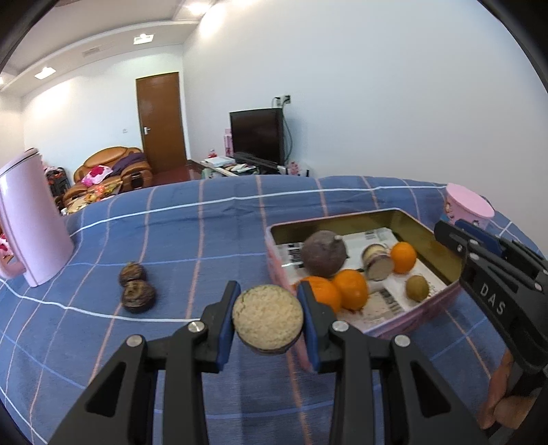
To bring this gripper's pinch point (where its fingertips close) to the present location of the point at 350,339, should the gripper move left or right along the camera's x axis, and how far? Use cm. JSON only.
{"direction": "right", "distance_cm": 3.2}

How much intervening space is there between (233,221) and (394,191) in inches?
10.61

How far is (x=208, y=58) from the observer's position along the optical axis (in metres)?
2.085

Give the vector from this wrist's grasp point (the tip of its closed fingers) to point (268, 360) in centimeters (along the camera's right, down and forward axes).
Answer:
(0.1, 6.5, 1.4)

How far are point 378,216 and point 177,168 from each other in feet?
14.149

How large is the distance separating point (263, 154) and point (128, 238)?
152.4 centimetres

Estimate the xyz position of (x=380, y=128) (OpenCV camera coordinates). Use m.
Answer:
(0.610, -0.575, 0.918)

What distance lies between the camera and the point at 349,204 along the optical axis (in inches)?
11.72

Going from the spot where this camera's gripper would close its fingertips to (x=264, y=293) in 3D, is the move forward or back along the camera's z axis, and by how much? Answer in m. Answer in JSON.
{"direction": "back", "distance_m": 0.033}

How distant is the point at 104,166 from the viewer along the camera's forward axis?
2459 mm

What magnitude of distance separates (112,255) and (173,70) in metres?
4.533

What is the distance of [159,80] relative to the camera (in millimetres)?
2835

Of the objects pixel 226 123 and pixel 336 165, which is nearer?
pixel 336 165

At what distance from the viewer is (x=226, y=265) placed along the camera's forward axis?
24.4 centimetres

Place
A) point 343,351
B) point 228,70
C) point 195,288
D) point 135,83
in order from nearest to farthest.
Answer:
point 343,351 → point 195,288 → point 228,70 → point 135,83

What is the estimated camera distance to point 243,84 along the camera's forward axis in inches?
68.46

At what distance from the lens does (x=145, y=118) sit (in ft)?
10.048

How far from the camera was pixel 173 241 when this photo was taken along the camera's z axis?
0.898 ft

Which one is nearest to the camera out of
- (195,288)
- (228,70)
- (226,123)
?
(195,288)

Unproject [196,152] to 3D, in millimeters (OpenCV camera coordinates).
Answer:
(-1298, -1483, 3469)

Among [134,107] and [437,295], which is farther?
[134,107]

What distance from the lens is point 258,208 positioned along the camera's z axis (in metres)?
0.295

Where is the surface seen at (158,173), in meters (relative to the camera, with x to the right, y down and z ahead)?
(-2.208, -1.229, 3.678)

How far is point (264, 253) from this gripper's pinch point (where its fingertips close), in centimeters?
13.0

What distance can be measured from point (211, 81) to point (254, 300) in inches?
121.37

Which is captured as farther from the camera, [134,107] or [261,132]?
[134,107]

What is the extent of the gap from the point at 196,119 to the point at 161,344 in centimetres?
376.4
